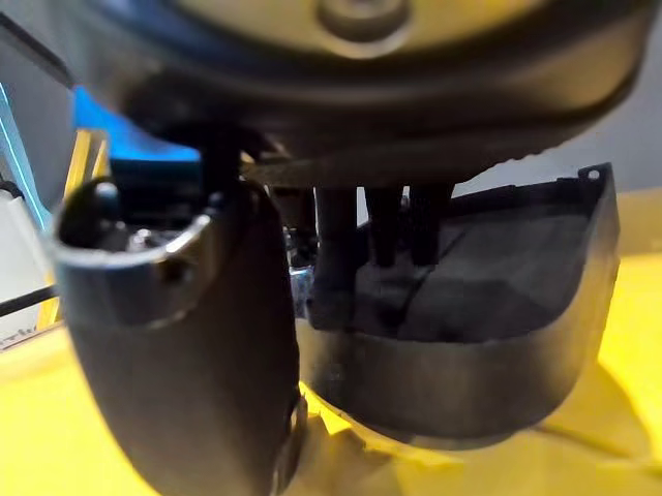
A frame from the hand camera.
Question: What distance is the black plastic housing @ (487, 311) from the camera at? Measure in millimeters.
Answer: 104 mm

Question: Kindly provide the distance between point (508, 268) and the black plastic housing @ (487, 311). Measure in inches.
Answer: 1.7 in

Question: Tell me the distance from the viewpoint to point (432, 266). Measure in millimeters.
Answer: 129 mm

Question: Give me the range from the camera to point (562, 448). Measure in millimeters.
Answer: 101 mm

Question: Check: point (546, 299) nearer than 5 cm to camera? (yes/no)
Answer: No

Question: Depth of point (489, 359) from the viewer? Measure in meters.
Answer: 0.081 m

